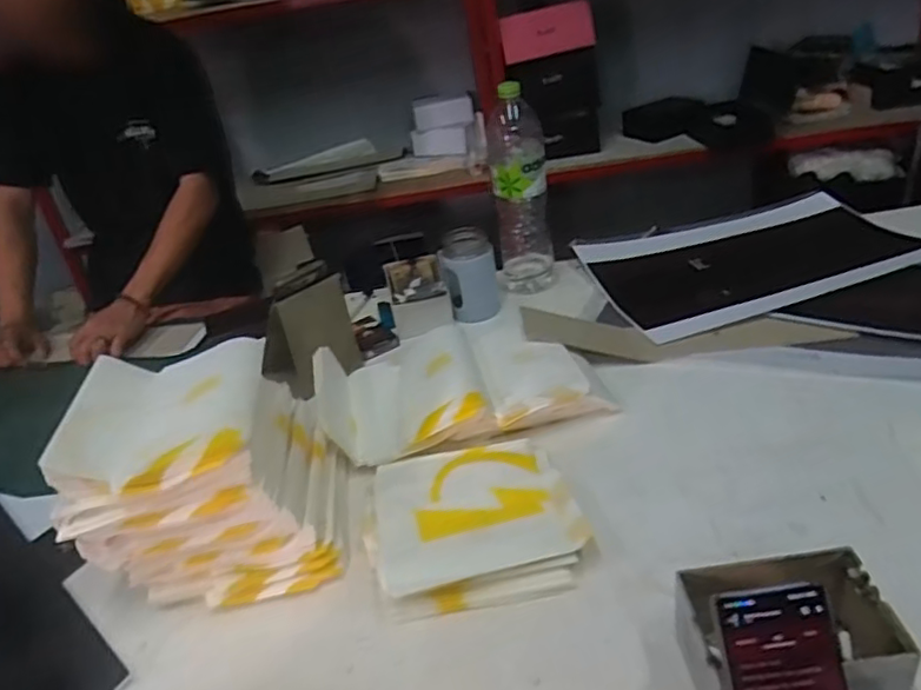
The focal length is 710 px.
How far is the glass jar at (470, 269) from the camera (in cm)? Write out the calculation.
Edge pixels: (461, 227), (478, 323)
Actual size ≈ 15.3 cm
Size in pixels = √((478 - 461)² + (323 - 227)²) = 97 px
Distance = focal length · actual size / size in pixels = 710 · 15.3 / 97 = 112.0 cm
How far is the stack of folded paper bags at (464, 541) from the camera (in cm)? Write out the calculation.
Edge pixels: (364, 548), (581, 511)
Actual size ≈ 22.7 cm
Size in pixels = √((581 - 364)² + (548 - 511)²) = 220 px
Distance = focal length · actual size / size in pixels = 710 · 22.7 / 220 = 73.3 cm
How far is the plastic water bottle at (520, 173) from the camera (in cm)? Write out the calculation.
Edge pixels: (509, 80), (528, 294)
Actual size ≈ 33.3 cm
Size in pixels = √((528 - 509)² + (294 - 80)²) = 215 px
Distance = focal length · actual size / size in pixels = 710 · 33.3 / 215 = 110.0 cm
